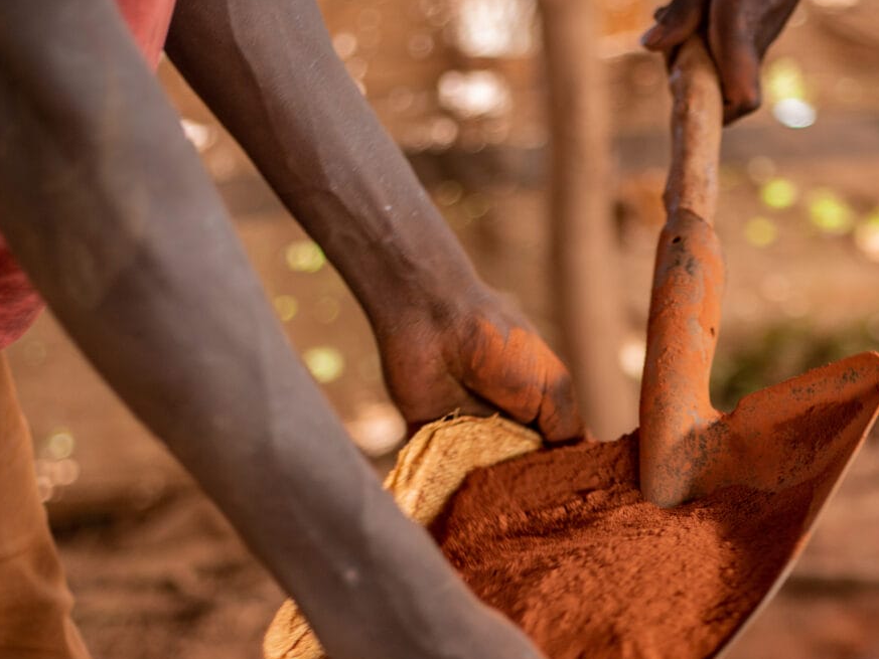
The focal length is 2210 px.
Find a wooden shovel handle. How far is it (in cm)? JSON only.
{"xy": [686, 294], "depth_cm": 159.6}
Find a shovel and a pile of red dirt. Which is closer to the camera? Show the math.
Shovel: at (709, 435), depth ≈ 154.5 cm
Pile of red dirt: at (616, 568), depth ≈ 139.8 cm
Comparison: 139.8 < 154.5
Closer to the camera: pile of red dirt
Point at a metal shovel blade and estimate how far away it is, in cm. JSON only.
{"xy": [788, 460], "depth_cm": 150.0}
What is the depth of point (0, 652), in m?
1.630
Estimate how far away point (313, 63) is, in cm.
154.2
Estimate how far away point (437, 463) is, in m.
1.549
